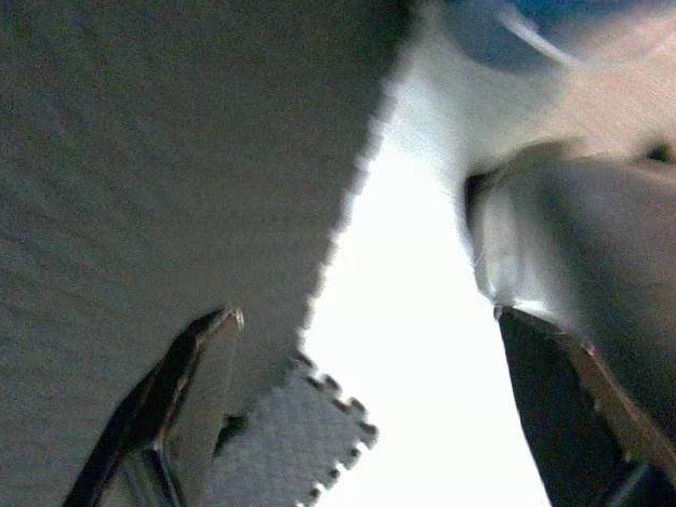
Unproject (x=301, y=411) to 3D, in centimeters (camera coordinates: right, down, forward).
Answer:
(-5.8, 24.9, 69.4)

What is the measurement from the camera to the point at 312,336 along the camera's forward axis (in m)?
0.675

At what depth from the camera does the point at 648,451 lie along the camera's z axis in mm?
65

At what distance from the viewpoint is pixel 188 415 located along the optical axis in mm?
76

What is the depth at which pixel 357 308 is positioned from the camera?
664 millimetres

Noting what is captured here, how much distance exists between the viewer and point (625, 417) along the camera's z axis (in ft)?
0.228

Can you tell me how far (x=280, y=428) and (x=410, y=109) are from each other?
51.9 centimetres

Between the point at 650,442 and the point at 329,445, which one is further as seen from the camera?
the point at 329,445

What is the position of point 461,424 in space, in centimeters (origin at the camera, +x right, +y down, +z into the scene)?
(19.2, 26.6, 68.3)

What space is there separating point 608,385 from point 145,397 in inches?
3.12

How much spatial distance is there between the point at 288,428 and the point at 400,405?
18.2 centimetres

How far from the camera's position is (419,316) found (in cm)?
66.0

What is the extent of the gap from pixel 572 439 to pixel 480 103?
58.4cm

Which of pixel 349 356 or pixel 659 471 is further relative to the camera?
pixel 349 356

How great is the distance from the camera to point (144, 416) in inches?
2.77

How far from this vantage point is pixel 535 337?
0.311 ft

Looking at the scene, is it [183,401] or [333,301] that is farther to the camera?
[333,301]

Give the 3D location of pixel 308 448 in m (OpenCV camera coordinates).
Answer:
(-0.047, 0.311, 0.703)

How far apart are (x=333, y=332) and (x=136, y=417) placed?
0.610 meters

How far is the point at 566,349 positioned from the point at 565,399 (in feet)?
0.033

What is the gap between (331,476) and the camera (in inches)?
28.03
